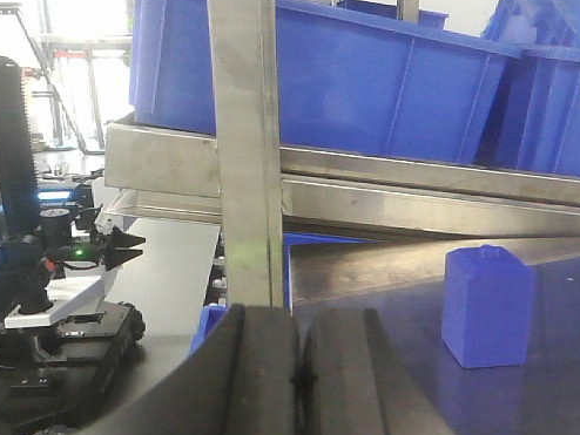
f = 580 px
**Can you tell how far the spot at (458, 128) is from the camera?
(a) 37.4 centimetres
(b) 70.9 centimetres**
b

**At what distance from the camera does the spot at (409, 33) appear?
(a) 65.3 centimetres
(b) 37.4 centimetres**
a

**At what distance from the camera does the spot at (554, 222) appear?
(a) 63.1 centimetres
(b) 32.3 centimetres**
a

